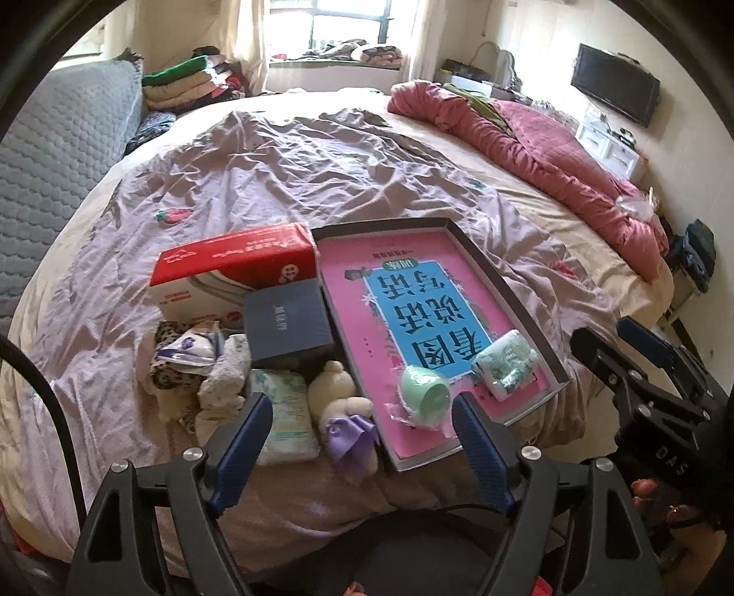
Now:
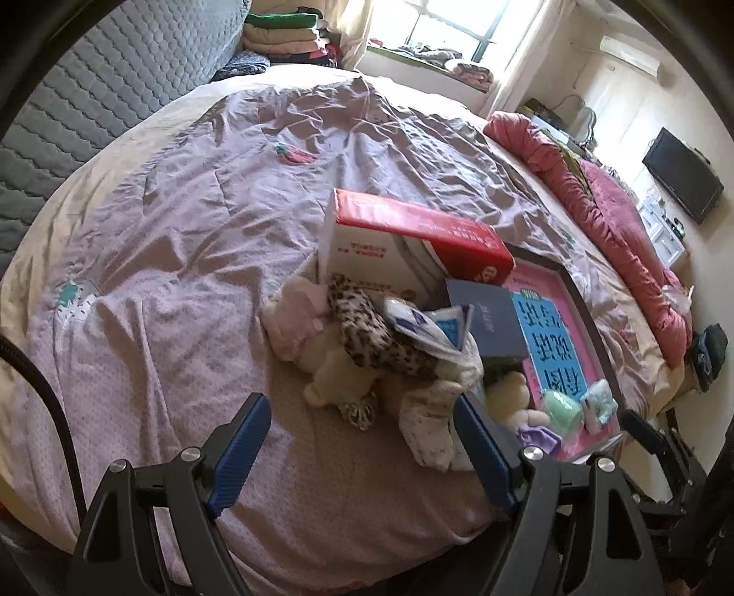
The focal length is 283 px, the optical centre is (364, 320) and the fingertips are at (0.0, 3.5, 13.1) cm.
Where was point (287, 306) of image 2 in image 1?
[139, 357]
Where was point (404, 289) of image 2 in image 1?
[227, 312]
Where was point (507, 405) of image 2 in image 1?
[322, 398]
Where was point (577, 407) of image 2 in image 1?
[432, 380]
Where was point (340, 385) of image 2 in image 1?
[169, 405]
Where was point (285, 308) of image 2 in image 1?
[138, 358]
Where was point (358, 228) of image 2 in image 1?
[162, 284]
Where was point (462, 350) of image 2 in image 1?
[217, 360]
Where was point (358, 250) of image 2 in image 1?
[172, 299]
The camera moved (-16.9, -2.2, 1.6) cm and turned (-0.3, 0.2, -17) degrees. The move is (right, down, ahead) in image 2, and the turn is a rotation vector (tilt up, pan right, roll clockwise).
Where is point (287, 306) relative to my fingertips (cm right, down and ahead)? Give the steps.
Same point in image 1: (139, 357)
Lens distortion: too large to triangulate
Depth by eye ≈ 19.7 cm
Right of the camera ≈ -5.5 cm
Down from the camera ≈ -1.1 cm
Offset = (right, down, depth) − fingertips = (-5.5, -1.1, 19.7) − (0.0, 3.5, 13.1) = (-5.5, -4.6, 6.6) cm
Between the fingers? no
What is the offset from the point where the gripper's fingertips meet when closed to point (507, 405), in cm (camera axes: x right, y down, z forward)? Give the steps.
Same point in image 1: (322, 398)
Lens distortion: too large to triangulate
Depth by eye ≈ 20.5 cm
Right of the camera ≈ 11.9 cm
Down from the camera ≈ 7.0 cm
Offset = (right, down, depth) − fingertips = (11.9, 7.0, 20.5) − (0.0, 3.5, 13.1) = (11.9, 3.5, 7.4) cm
Between the fingers? no
